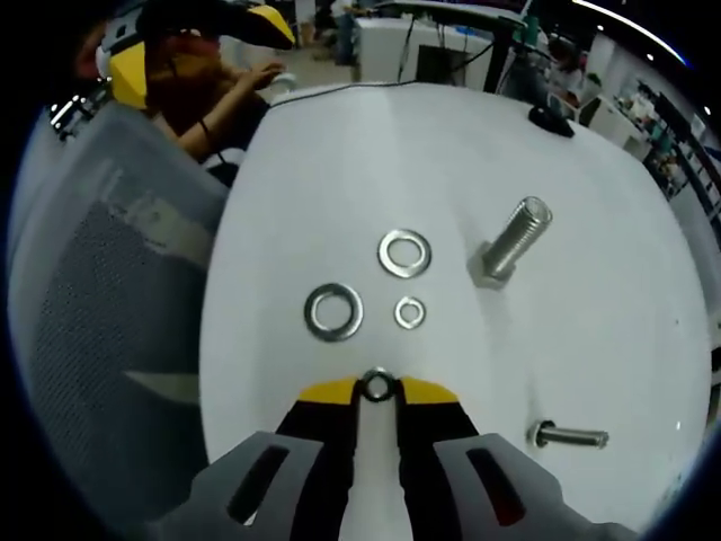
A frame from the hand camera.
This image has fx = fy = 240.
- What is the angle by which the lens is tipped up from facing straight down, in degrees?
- approximately 27°
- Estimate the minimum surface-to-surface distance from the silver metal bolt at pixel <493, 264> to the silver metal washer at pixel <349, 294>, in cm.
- approximately 7 cm
